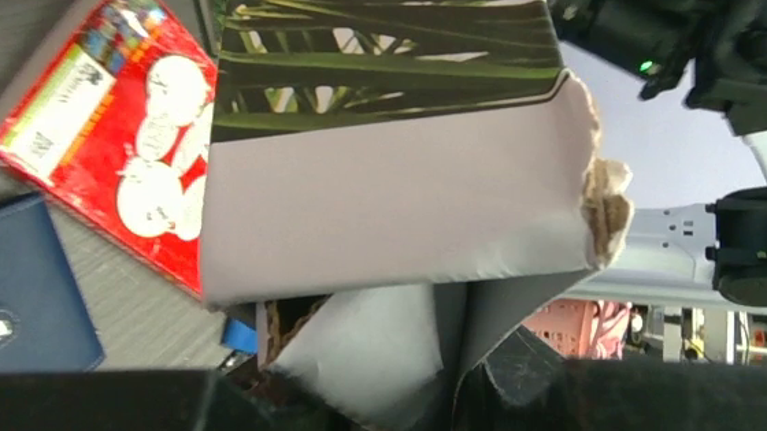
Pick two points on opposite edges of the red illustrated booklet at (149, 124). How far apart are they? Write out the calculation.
True span ≈ 13.3 cm
Opposite edges: (84, 221), (202, 47)
Span in the image = sqrt((202 - 84)^2 + (221 - 47)^2) = 210 px
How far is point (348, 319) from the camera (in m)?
0.071
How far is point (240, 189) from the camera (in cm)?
7.5
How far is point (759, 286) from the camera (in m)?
0.503
